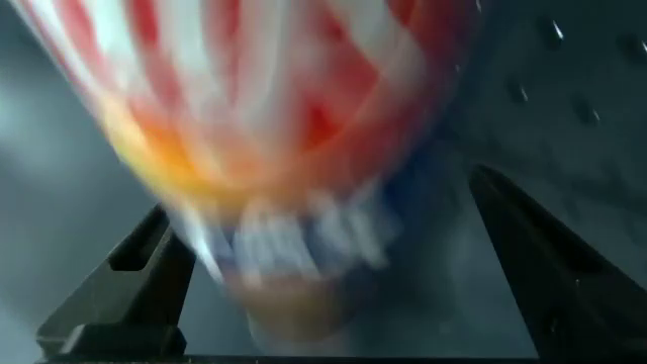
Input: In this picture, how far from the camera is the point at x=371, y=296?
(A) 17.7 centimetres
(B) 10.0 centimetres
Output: A
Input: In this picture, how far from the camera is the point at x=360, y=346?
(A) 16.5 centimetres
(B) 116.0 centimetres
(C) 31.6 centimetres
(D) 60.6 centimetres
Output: A
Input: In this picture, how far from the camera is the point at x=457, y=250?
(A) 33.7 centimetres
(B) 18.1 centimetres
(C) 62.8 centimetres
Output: B
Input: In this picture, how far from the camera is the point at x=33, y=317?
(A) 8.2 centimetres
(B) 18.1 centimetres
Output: B
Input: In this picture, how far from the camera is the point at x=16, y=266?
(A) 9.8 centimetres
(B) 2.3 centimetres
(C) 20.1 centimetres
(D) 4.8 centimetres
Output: C
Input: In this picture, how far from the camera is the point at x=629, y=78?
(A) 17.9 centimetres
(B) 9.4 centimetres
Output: B
